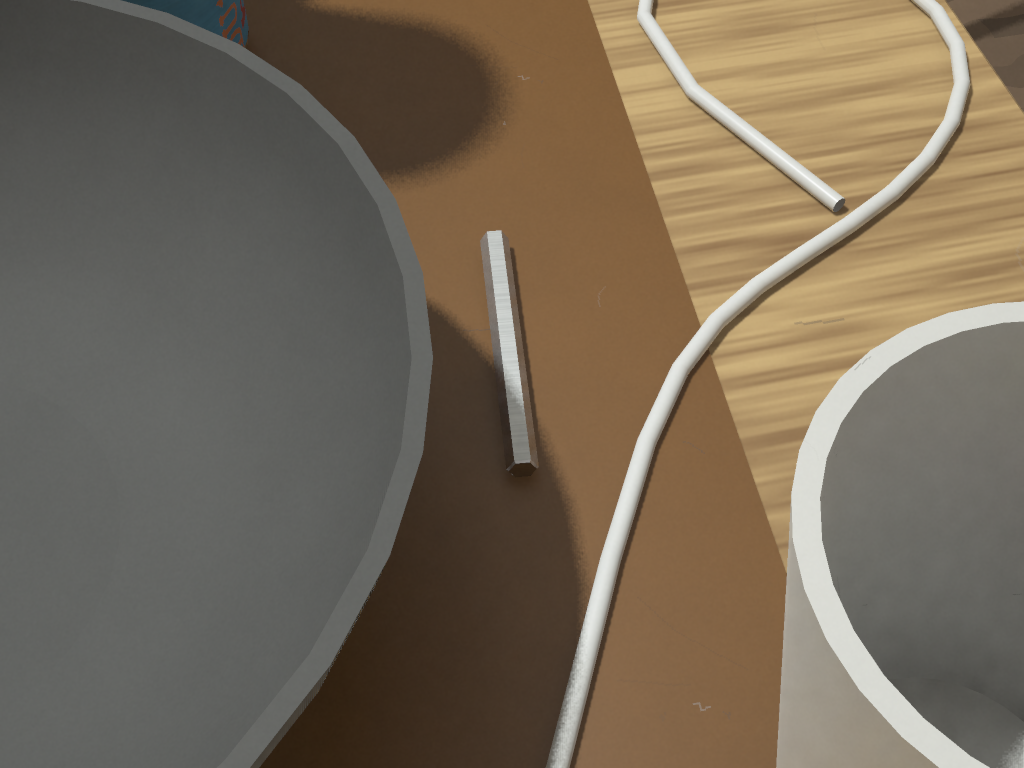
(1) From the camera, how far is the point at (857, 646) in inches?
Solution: 5 inches
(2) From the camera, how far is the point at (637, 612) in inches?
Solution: 9 inches
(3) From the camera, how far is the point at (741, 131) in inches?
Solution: 11 inches
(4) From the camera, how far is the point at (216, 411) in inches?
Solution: 9 inches
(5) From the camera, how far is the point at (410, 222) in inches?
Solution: 11 inches
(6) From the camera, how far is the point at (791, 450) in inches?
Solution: 9 inches
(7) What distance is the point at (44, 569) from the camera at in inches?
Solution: 9 inches
